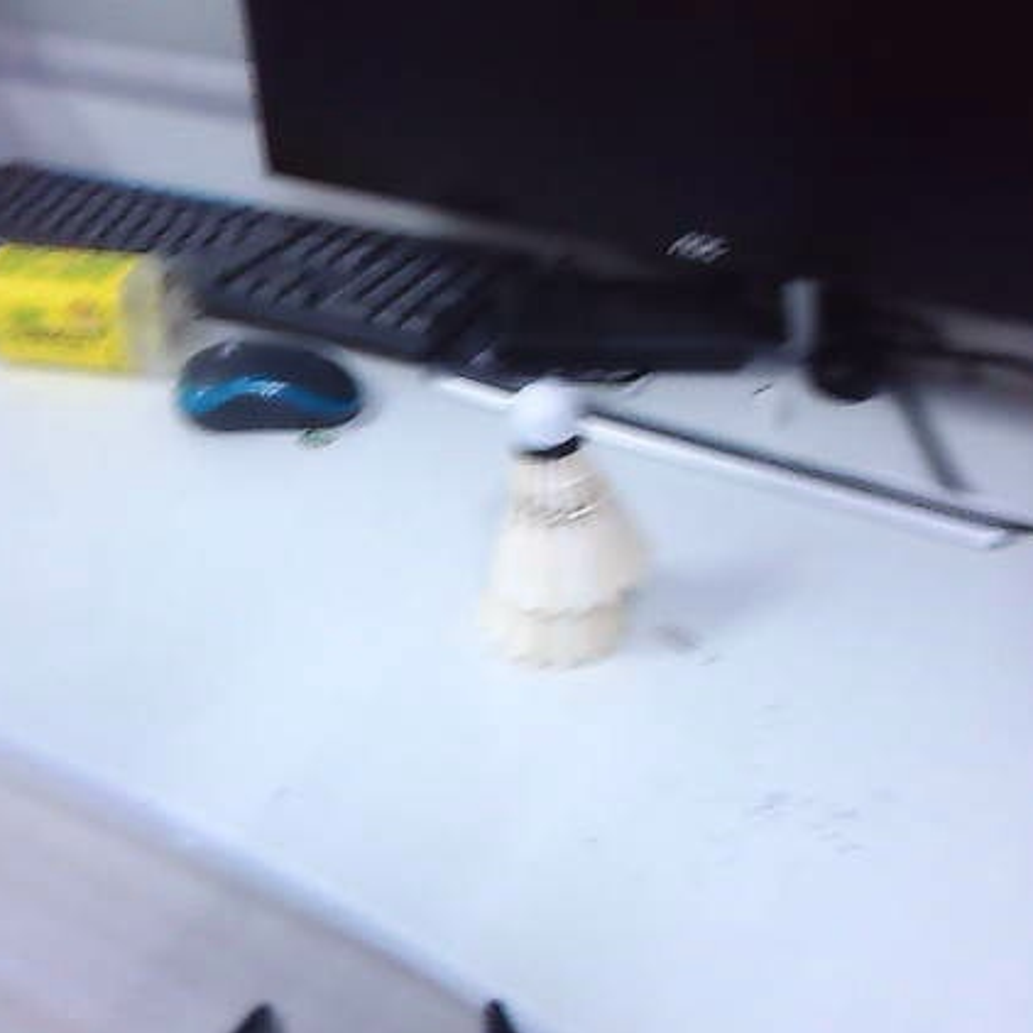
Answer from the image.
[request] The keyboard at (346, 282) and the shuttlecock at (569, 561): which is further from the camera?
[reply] The keyboard
